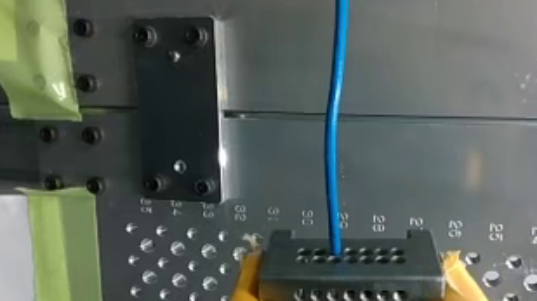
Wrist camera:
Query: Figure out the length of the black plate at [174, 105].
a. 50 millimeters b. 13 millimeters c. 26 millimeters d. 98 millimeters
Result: d.
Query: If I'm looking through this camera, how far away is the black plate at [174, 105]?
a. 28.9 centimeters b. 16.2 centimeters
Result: a.
